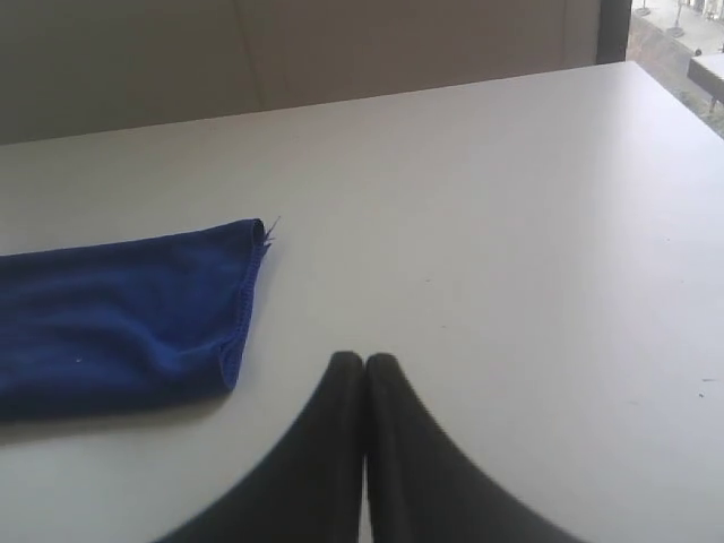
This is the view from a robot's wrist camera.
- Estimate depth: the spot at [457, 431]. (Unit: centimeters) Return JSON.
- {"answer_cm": 29.4}
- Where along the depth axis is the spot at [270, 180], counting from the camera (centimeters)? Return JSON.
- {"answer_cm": 56.1}
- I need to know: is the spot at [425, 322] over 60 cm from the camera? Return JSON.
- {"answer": false}
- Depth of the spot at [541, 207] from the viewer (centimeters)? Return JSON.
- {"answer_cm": 44.9}
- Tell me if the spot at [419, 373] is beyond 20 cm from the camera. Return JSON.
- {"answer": true}
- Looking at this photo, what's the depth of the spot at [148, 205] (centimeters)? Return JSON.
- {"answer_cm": 55.8}
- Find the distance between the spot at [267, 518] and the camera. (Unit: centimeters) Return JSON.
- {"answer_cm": 6.2}
